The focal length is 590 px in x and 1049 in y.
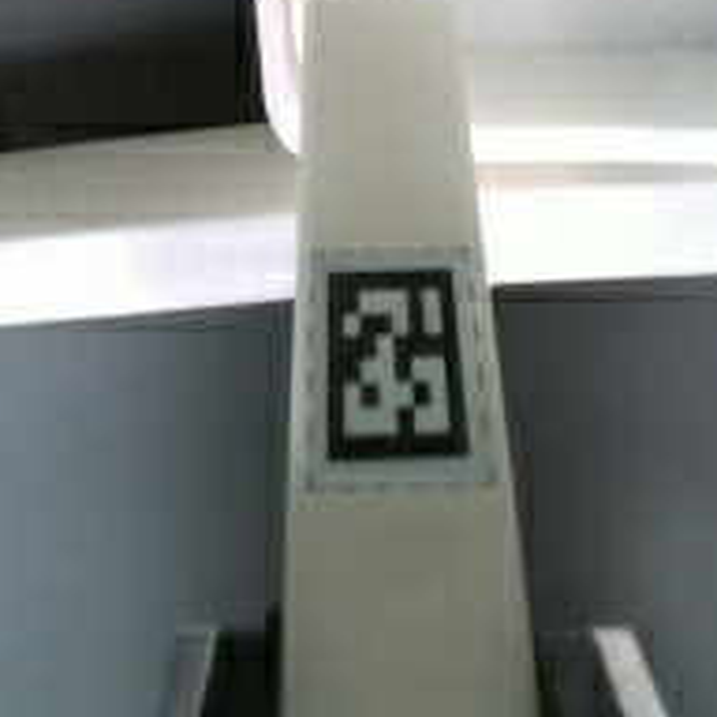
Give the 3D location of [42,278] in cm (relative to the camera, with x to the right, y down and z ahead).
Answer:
(-10.4, -1.5, 19.6)

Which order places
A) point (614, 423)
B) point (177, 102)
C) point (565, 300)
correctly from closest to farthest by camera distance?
point (177, 102), point (565, 300), point (614, 423)

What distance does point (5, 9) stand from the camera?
7.47 inches

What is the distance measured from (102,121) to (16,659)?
9.71 inches

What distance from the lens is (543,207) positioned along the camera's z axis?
6.94 inches

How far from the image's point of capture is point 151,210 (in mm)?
188

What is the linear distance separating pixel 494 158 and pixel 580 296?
76 millimetres

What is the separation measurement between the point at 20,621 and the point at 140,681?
0.070 m

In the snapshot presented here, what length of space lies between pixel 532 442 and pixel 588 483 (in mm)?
32

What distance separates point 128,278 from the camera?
19.4 cm

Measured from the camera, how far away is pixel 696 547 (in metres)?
0.290

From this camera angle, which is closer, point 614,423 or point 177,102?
point 177,102

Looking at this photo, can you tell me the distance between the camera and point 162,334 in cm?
24.6

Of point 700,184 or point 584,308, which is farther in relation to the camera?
point 584,308

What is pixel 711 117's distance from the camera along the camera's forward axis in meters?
0.168

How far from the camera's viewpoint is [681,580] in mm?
301

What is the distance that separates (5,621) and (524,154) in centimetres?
33.0

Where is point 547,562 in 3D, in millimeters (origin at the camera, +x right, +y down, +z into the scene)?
(95, 58, 299)

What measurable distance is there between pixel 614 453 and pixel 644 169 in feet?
0.373

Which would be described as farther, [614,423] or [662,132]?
[614,423]

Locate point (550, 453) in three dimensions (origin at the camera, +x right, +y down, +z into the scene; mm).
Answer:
(87, 24, 266)

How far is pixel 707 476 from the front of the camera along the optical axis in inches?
10.53

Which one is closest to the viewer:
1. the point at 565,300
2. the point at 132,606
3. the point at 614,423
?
the point at 565,300
